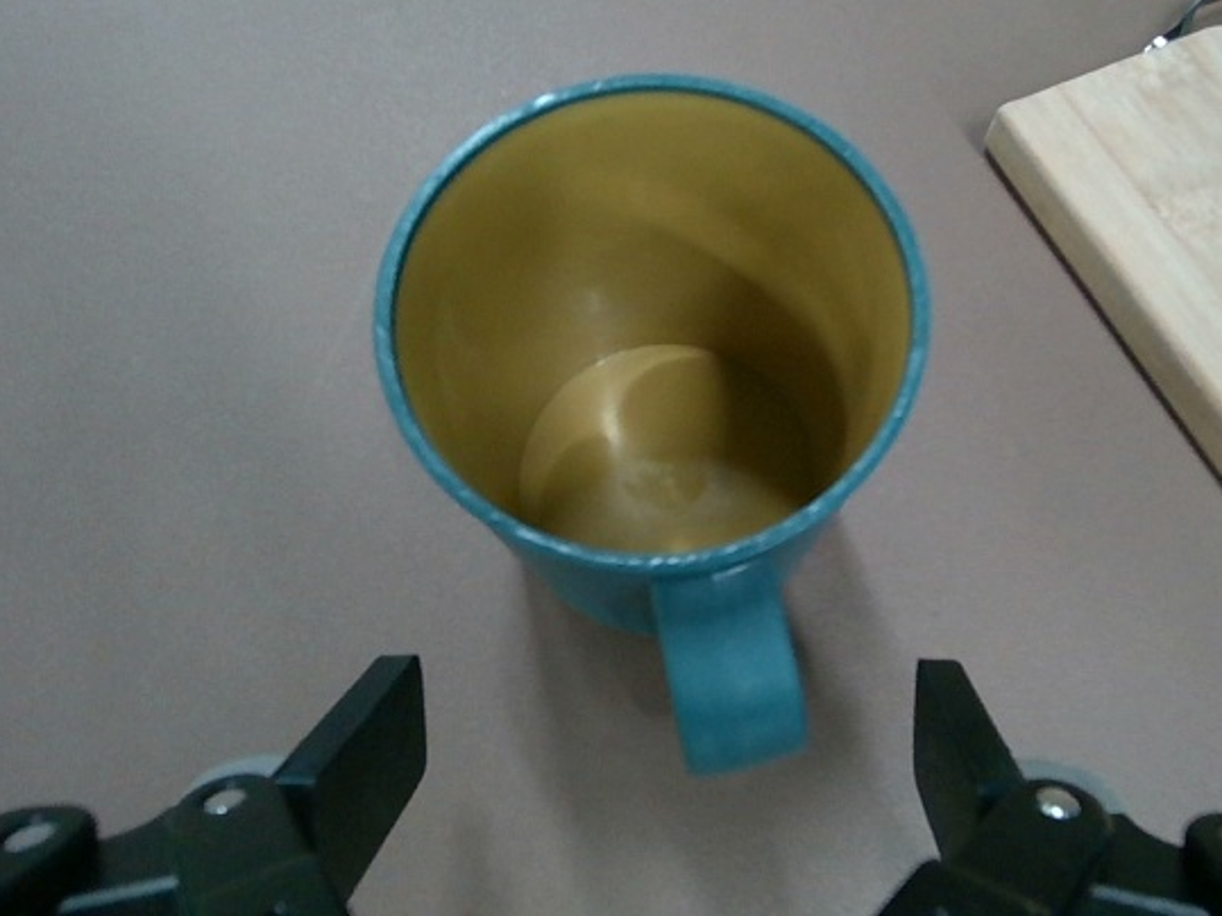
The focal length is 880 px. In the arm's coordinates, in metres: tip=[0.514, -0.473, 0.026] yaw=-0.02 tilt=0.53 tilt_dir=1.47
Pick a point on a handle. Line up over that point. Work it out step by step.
Handle: pixel (733, 679)
Where the gripper would land: (668, 713)
Offset right in the picture ≈ 0.010 m
Offset up in the picture ≈ 0.000 m
Picture right, in the arm's axes = (cos(yaw), sin(yaw)) = (cos(-0.02), sin(-0.02)) = (1.000, -0.020)
Picture up, in the arm's axes = (-sin(yaw), cos(yaw)) = (0.020, 1.000)
Move = offset right × picture right + offset up × picture up = 0.010 × (1.000, -0.020) + 0.000 × (0.020, 1.000) = (0.010, 0.000) m
Goal = tip + move = (0.514, -0.473) + (0.010, 0.000) = (0.524, -0.473) m
Distance to move = √(0.010² + 0.000²) = 0.010 m
Lined up to begin with (within 0.02 m)? 0.010 < 0.02, so yes
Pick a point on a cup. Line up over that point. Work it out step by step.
Cup: pixel (654, 298)
Where the gripper would land: (668, 713)
Offset right in the picture ≈ -0.004 m
Offset up in the picture ≈ 0.093 m
Picture right, in the arm's axes = (cos(yaw), sin(yaw)) = (cos(-0.02), sin(-0.02)) = (1.000, -0.020)
Picture up, in the arm's axes = (-sin(yaw), cos(yaw)) = (0.020, 1.000)
Move = offset right × picture right + offset up × picture up = -0.004 × (1.000, -0.020) + 0.093 × (0.020, 1.000) = (-0.002, 0.093) m
Goal = tip + move = (0.514, -0.473) + (-0.002, 0.093) = (0.512, -0.380) m
Distance to move = √((-0.002)² + 0.093²) = 0.093 m
Lined up to begin with (within 0.02 m)? 0.093 ≥ 0.02, so no
